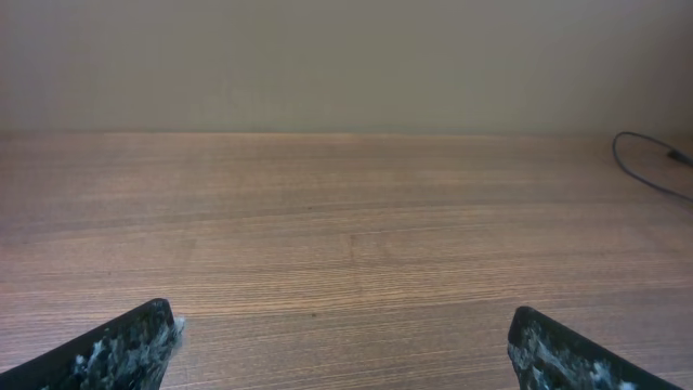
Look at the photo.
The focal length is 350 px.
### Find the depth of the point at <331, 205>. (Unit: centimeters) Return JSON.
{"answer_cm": 43.7}

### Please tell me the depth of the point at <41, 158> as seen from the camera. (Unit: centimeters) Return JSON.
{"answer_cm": 48.2}

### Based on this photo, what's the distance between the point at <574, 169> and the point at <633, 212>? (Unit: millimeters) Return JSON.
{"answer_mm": 120}

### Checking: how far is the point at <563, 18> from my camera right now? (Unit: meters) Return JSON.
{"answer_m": 0.584}

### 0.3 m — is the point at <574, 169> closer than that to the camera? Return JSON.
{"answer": false}

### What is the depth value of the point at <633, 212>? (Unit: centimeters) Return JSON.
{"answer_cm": 47.2}

